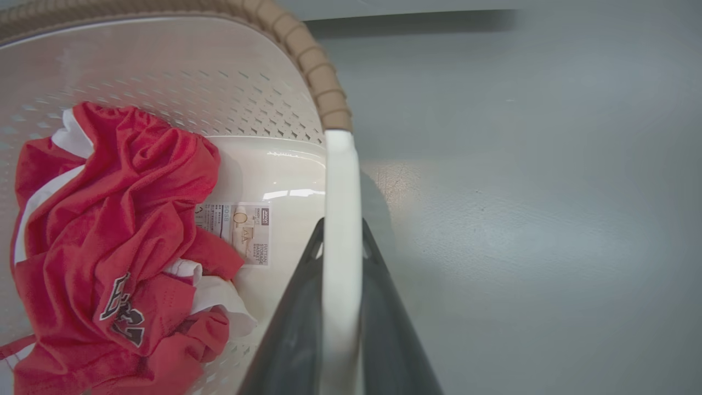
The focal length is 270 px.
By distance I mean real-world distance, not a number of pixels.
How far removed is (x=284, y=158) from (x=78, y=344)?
0.168 metres

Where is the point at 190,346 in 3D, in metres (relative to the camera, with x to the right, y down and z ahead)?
(-0.100, 0.080, 0.169)

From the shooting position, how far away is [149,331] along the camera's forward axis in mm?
164

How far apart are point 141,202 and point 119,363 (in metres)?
0.097

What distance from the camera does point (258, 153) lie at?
0.214 m

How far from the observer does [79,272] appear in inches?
5.63

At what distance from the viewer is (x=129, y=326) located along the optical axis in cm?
16.1

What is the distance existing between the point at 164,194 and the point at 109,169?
39 mm

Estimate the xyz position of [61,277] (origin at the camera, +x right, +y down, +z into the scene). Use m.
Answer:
(-0.162, 0.033, 0.147)

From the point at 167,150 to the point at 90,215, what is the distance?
60 millimetres

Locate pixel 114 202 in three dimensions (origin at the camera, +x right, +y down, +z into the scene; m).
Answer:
(-0.142, -0.010, 0.161)

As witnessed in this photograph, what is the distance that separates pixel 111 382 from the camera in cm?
15.1

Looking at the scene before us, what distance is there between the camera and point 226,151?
21.3 centimetres

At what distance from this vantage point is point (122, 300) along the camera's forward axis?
15.8cm

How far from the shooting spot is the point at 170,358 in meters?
0.160

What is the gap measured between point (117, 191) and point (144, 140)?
3.6 cm

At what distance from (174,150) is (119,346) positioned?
0.400 feet

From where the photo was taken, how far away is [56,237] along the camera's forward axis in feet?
0.532
